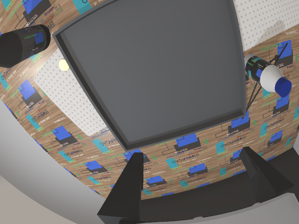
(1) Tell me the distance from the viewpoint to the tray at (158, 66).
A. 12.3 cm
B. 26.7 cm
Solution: B. 26.7 cm
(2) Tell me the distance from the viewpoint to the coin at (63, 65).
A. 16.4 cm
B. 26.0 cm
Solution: B. 26.0 cm
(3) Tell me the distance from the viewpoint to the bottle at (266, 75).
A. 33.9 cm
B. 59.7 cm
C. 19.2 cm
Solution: C. 19.2 cm
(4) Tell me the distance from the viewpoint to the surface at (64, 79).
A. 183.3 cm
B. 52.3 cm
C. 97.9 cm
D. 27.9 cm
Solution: D. 27.9 cm
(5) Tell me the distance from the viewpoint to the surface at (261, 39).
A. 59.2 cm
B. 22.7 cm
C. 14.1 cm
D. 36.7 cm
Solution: B. 22.7 cm
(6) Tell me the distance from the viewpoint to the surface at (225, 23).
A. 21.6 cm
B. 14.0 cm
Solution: A. 21.6 cm
